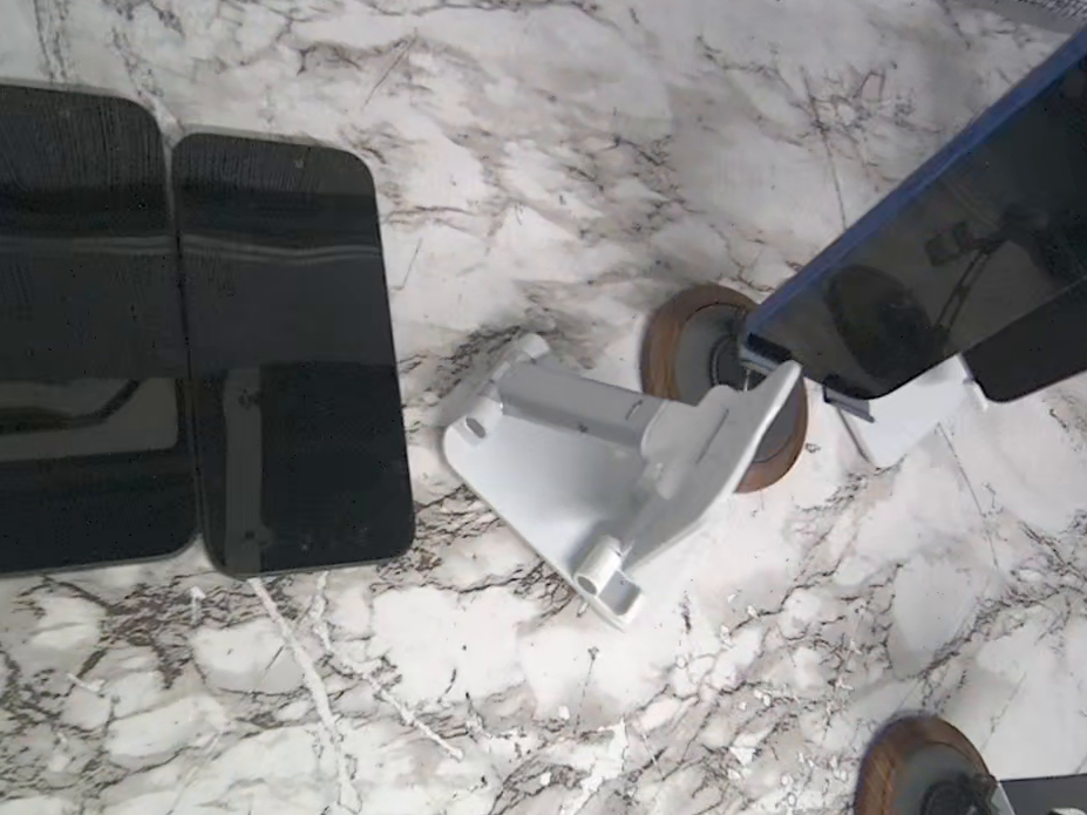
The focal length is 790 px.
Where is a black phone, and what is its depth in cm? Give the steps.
Position in the image: (58, 464)
Opposite edges: (37, 87), (65, 567)
Apparent span = √((65 - 37)² + (567 - 87)²) = 481 px
True span ≈ 14.6 cm
Depth = focal length · true span / apparent span = 790 · 14.6 / 481 = 24.0 cm
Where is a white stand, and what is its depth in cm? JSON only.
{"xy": [605, 508], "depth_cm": 31.7}
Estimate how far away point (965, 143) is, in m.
0.222
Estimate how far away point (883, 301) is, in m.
0.275
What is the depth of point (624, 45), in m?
0.389
